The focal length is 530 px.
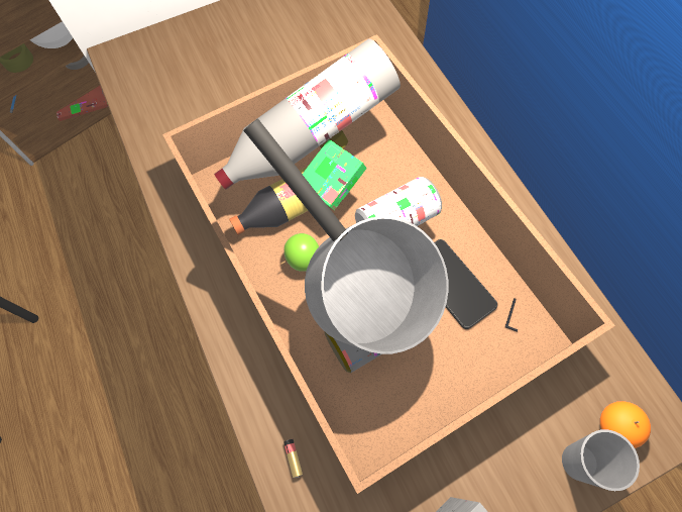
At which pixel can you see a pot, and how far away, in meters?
[365,270], 0.749 meters

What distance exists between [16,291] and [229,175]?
1394 mm

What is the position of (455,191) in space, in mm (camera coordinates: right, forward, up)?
(199, 920, 112)

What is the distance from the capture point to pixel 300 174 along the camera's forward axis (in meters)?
0.622

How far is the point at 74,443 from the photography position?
1.622 metres

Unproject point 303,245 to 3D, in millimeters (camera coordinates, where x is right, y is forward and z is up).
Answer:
(-59, 825, 16)

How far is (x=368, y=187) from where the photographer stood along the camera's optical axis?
931 mm

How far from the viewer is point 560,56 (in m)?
1.053

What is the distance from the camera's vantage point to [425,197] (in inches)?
31.27

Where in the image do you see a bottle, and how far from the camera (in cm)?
(317, 111), 77.7 cm

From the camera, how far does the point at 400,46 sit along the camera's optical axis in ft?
3.464

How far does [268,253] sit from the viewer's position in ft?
2.911

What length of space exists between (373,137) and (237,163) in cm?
28.6

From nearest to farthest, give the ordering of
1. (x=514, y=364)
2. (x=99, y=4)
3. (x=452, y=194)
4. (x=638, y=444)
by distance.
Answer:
(x=638, y=444) < (x=514, y=364) < (x=452, y=194) < (x=99, y=4)

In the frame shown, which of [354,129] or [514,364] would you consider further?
[354,129]

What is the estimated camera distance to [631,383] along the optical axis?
0.794 metres

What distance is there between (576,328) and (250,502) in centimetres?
114.6

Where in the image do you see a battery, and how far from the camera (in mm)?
(293,458), 754 mm

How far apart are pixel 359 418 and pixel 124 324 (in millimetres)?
1226

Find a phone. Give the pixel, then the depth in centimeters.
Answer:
(464,290), 84.5 centimeters
